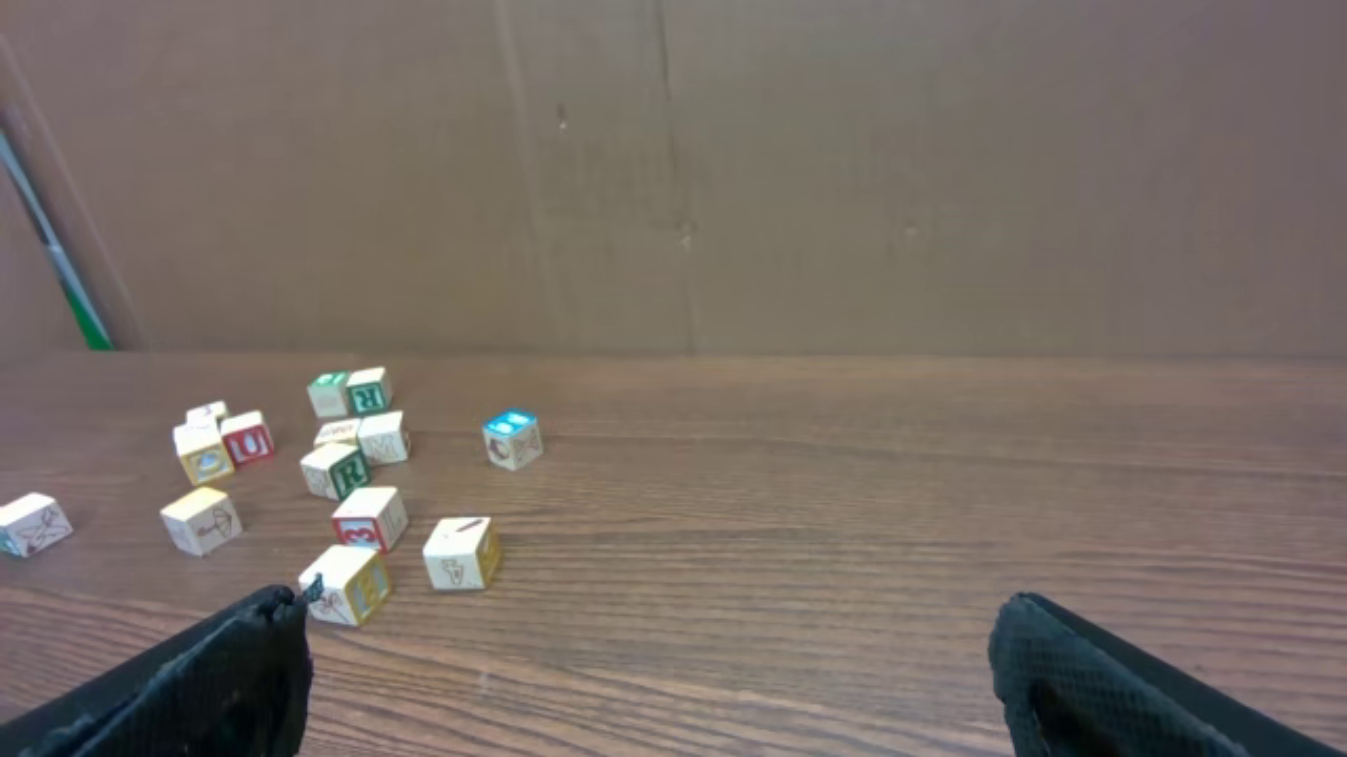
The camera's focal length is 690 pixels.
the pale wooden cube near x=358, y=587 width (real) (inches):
1.9
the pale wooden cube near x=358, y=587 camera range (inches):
14.4
